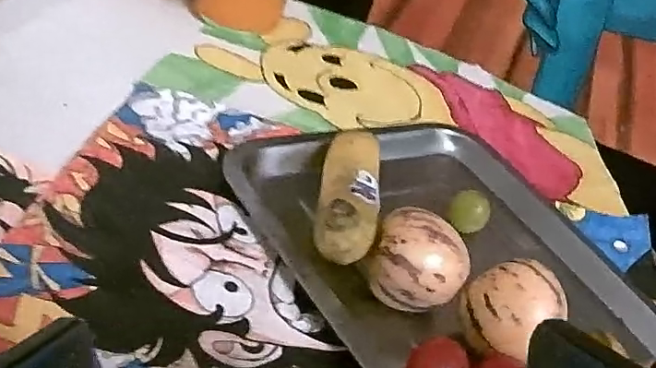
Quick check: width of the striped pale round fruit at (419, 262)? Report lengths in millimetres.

Around 44 mm, I'd say.

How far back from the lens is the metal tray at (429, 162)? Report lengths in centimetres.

45.4 cm or so.

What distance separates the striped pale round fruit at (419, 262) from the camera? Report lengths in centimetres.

Maybe 30.3 cm.

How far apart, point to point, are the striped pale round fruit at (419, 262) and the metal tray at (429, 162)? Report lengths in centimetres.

It comes to 16.0 cm.

